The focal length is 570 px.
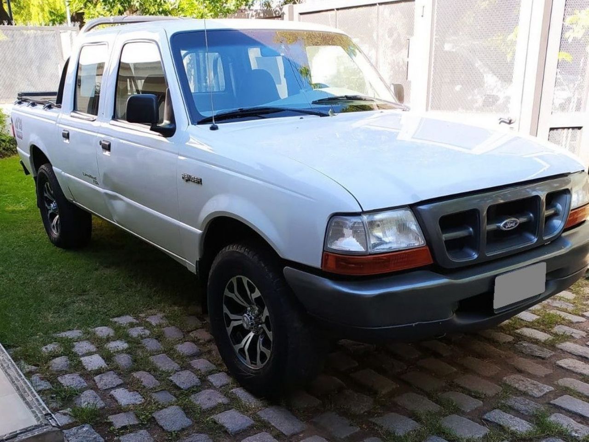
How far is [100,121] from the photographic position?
4336 mm

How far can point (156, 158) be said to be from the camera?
3582 millimetres

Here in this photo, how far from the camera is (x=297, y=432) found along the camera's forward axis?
2855mm

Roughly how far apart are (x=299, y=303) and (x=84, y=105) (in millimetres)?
3040

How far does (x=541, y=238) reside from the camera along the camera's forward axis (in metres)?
2.82

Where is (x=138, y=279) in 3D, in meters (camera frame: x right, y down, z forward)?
(-1.35, 0.51, 4.91)

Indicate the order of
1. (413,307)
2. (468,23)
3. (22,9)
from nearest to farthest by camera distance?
(413,307)
(468,23)
(22,9)

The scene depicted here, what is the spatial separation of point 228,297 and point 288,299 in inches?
23.5

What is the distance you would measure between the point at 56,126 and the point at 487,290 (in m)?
4.07

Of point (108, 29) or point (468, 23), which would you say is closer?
point (108, 29)

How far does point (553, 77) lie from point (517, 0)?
948 millimetres

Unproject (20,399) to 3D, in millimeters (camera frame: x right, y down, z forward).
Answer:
(-1366, 887, 2834)

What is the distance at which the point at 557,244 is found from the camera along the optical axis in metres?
2.92

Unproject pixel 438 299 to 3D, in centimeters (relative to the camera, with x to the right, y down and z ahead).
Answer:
(63, 34, 248)

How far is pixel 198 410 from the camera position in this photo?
120 inches

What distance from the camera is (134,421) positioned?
2.97m

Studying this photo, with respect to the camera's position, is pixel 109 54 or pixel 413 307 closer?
pixel 413 307

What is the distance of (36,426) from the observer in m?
2.56

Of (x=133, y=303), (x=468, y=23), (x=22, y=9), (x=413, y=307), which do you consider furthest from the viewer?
(x=22, y=9)

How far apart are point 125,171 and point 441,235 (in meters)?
2.40

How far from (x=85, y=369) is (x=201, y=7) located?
1074 centimetres

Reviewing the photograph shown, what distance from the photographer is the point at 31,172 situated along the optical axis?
19.7 ft

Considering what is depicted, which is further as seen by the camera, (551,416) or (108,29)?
(108,29)
